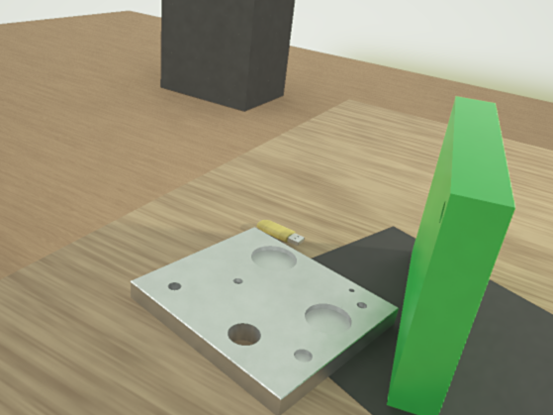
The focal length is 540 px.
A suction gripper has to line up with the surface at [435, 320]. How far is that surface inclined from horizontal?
90°
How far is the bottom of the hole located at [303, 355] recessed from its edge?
4 mm
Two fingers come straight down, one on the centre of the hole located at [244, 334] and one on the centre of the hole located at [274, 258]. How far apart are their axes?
104 mm
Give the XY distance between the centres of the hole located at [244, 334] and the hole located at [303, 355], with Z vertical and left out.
44 mm
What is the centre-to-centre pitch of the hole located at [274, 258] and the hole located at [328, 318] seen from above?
86 mm
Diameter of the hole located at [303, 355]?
13 mm
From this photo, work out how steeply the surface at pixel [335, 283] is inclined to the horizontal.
0°
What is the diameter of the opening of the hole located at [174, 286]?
11 mm
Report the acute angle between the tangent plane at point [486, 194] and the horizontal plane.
0°
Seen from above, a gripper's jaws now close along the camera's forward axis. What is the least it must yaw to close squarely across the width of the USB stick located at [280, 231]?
35°
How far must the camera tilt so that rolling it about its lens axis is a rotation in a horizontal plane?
63°
